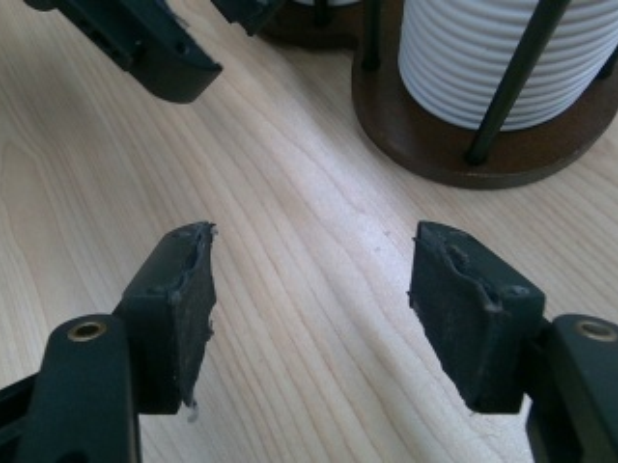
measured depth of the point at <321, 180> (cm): 18.5
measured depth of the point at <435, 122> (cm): 17.6
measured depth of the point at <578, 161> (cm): 17.5
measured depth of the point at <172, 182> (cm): 19.4
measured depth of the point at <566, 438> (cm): 6.4
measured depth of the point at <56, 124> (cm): 21.7
